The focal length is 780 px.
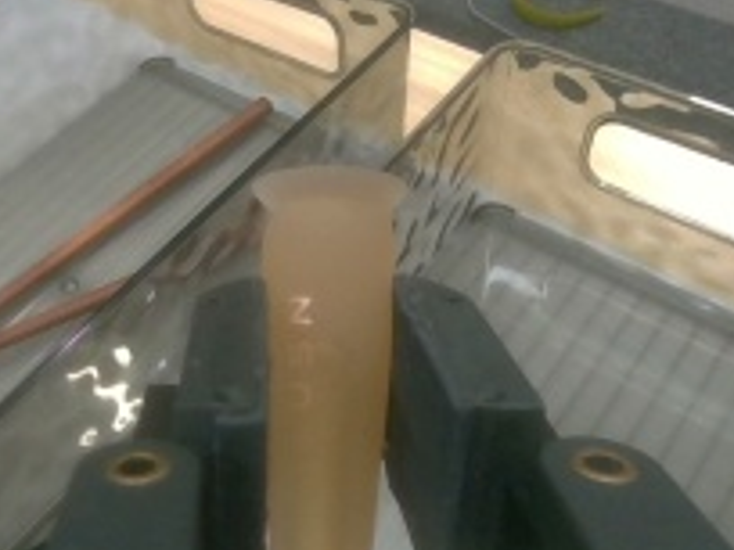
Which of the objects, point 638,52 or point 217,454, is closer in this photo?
point 217,454

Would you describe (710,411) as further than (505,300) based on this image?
No

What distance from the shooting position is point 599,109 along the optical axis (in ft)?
0.870

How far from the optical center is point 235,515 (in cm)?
6.7

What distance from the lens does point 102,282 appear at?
0.298m

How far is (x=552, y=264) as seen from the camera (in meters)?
0.303

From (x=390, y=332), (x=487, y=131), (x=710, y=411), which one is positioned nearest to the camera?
(x=390, y=332)

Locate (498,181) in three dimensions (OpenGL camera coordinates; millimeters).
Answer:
(50, 36, -315)

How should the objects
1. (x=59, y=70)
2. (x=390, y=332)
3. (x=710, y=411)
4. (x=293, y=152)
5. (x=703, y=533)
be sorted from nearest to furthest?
(x=703, y=533) → (x=390, y=332) → (x=293, y=152) → (x=710, y=411) → (x=59, y=70)

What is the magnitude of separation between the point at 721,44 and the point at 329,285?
1615 millimetres

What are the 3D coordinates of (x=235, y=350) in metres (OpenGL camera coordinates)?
(-0.013, -0.008, -0.078)

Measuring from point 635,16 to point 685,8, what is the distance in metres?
0.097

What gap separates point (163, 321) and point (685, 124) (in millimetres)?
166

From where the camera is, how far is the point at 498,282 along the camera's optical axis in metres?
0.297

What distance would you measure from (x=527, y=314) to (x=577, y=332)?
0.058ft

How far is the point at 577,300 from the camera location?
29.3cm

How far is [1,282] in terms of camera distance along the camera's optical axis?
0.299m

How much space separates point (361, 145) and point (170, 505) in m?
0.231

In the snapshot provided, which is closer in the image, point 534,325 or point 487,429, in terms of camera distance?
point 487,429

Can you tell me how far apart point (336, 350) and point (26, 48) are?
0.295m

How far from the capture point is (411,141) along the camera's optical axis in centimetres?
24.3

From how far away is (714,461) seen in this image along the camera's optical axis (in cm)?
25.6

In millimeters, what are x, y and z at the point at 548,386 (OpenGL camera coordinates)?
(59, -37, -271)
